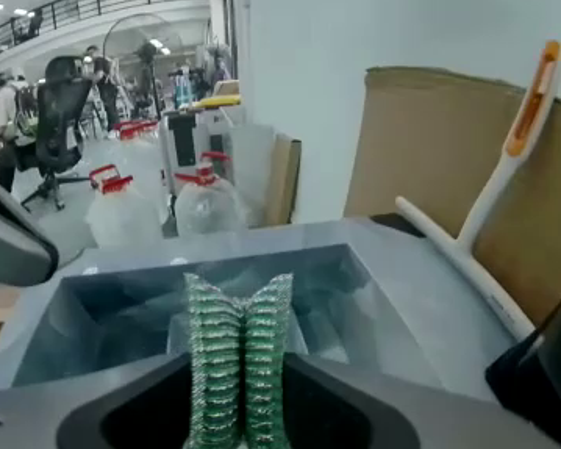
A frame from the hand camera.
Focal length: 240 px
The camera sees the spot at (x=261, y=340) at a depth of 9.1 cm.
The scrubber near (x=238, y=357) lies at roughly 8.7 cm from the camera.
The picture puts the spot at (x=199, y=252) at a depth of 24.8 cm.
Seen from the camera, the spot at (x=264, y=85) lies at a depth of 113.4 cm.
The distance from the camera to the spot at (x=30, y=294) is 16.2 cm.
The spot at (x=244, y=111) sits 166.2 cm from the camera.
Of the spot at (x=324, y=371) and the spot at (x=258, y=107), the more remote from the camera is the spot at (x=258, y=107).
